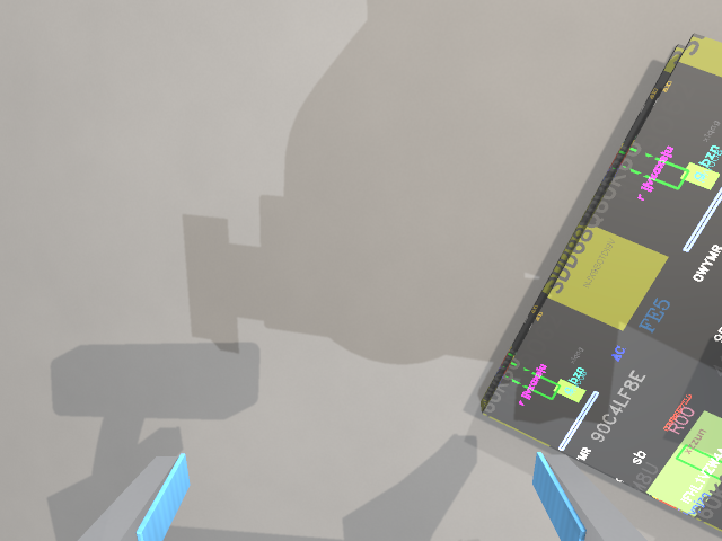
the spot at pixel 106,369 depth - 17.9 cm
the spot at pixel 464,130 distance from lens - 13.2 cm
the spot at pixel 519,499 z-depth - 14.9 cm
the spot at pixel 54,344 vs the spot at pixel 589,20 farther - the spot at pixel 54,344
the spot at pixel 596,76 range from camera - 12.2 cm
